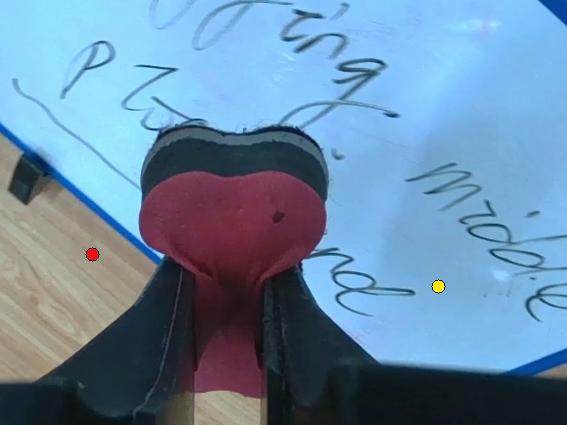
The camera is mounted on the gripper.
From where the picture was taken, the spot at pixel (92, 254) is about 33 centimetres away.
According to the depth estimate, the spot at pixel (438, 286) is 25 centimetres from the camera.
